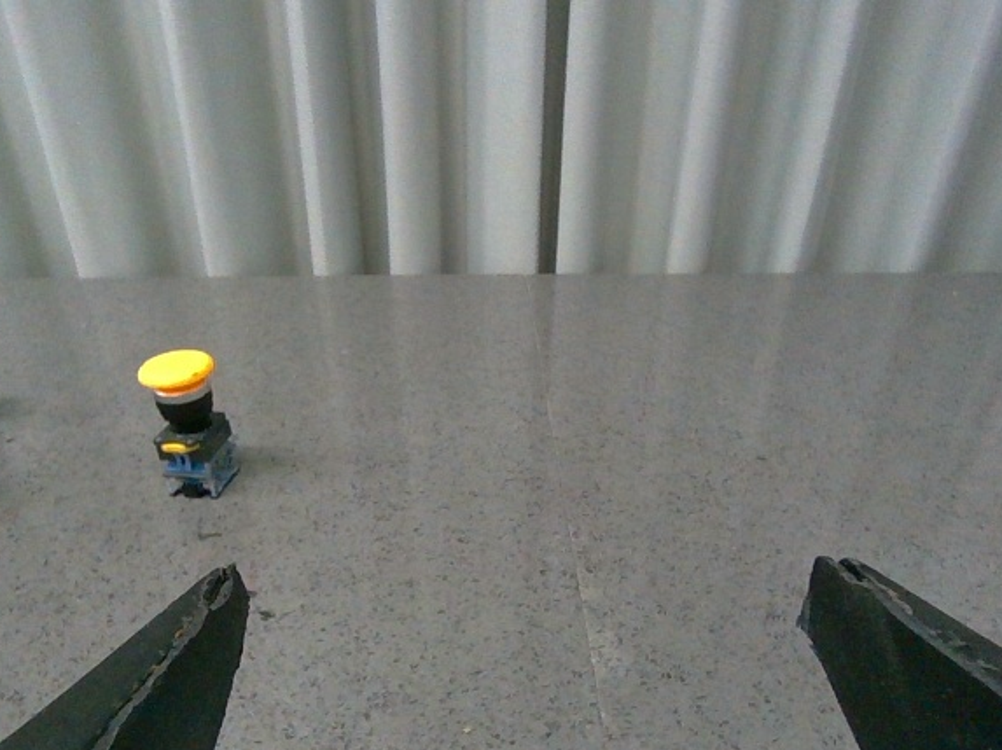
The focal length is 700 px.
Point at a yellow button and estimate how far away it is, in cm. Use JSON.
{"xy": [179, 371], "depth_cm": 35.7}
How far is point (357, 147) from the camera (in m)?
0.705
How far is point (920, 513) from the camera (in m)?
0.371
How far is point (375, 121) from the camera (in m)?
0.687
